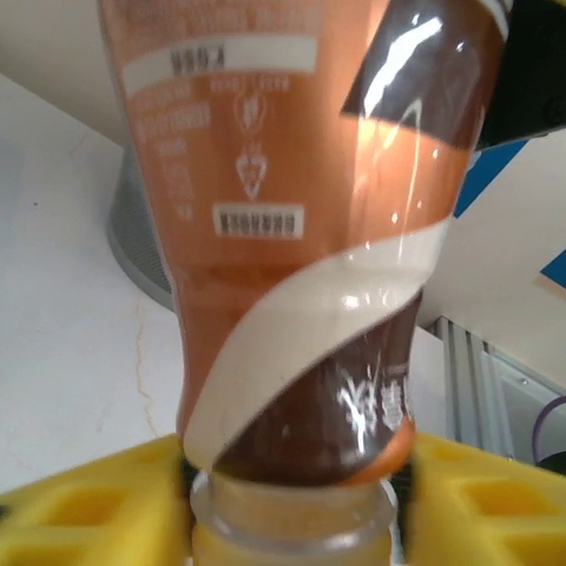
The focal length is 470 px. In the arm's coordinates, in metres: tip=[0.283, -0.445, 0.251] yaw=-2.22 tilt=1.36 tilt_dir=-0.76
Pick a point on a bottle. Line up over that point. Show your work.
Bottle: at (288, 236)
Where the gripper would land: (296, 454)
Gap right in the picture ≈ -0.025 m
Gap up in the picture ≈ 0.001 m
Picture right, in the arm's axes = (cos(yaw), sin(yaw)) = (cos(-2.22), sin(-2.22)) = (-0.605, -0.797)
Picture up, in the arm's axes = (-sin(yaw), cos(yaw)) = (0.797, -0.605)
Move = gap right * picture right + gap up * picture up = -0.025 * (-0.605, -0.797) + 0.001 * (0.797, -0.605) = (0.016, 0.019) m
Target = tip + move = (0.283, -0.445) + (0.016, 0.019) = (0.299, -0.426) m
Distance to move = sqrt(0.016^2 + 0.019^2) = 0.025 m
Lined up already (within 0.02 m)? 0.025 >= 0.02, so no
